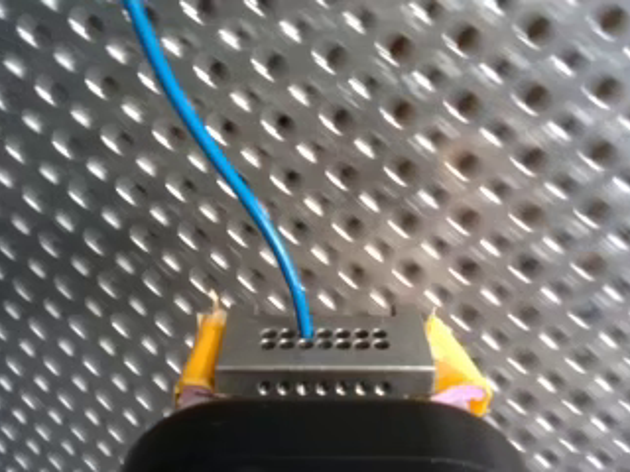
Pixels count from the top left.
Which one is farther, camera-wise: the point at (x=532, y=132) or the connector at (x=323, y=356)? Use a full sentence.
For the point at (x=532, y=132) versus the connector at (x=323, y=356), the deeper object is the point at (x=532, y=132).
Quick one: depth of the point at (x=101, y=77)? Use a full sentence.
Relative to the camera, the point at (x=101, y=77) sits at a depth of 20.6 cm.
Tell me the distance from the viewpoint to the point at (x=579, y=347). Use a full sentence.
The estimated depth of the point at (x=579, y=347) from the camera is 21.6 cm.
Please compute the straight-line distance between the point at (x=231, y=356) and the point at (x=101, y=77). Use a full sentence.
The Euclidean distance from the point at (x=231, y=356) to the point at (x=101, y=77) measures 13.5 cm.
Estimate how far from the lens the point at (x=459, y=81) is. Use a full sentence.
The camera is separated from the point at (x=459, y=81) by 18.5 cm.
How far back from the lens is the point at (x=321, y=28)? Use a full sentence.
The range from the camera to the point at (x=321, y=28) is 18.6 cm.
